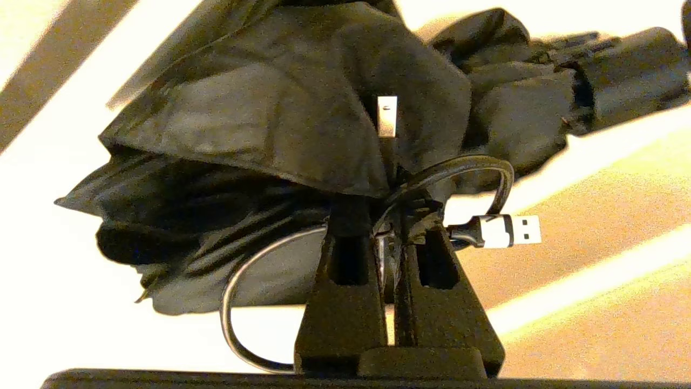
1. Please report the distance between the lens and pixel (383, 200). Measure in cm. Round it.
13 cm
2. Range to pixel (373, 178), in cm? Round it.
13 cm
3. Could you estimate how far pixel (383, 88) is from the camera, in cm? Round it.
13 cm
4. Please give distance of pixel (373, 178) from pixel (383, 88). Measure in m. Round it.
0.04 m
